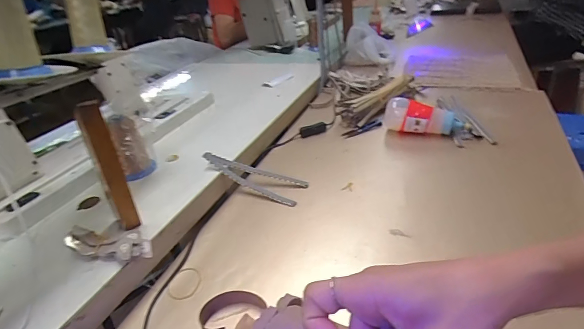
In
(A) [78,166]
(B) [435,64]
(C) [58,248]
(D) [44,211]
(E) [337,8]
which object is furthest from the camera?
(E) [337,8]

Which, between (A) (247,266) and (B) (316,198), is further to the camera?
(B) (316,198)

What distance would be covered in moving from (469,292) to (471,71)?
3.140ft

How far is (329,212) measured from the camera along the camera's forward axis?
0.548 metres

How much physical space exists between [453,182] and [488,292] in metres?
0.419

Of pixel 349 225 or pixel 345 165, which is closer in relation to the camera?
pixel 349 225

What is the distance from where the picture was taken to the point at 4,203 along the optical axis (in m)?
0.536

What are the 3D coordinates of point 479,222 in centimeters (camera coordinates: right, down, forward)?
(26.7, 8.3, 50.8)

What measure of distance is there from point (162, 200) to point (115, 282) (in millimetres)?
160

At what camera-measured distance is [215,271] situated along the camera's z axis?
46.6cm

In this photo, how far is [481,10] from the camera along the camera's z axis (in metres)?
1.558

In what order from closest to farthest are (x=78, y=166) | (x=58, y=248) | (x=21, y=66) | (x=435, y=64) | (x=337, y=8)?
1. (x=21, y=66)
2. (x=58, y=248)
3. (x=78, y=166)
4. (x=435, y=64)
5. (x=337, y=8)

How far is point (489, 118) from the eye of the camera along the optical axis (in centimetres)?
73.5

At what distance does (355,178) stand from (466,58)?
2.419 ft

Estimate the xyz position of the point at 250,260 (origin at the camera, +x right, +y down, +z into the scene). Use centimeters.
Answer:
(-5.6, 12.9, 48.1)

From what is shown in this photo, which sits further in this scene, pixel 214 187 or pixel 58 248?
pixel 214 187

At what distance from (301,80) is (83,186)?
2.543 feet

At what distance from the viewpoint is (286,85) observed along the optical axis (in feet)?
3.937

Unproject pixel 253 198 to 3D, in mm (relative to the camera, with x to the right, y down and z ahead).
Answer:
(-65, 57, 591)

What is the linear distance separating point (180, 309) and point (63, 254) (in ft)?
0.613

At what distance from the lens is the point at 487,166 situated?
60.7cm

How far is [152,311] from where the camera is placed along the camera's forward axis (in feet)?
1.396

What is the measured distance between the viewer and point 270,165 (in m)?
0.634
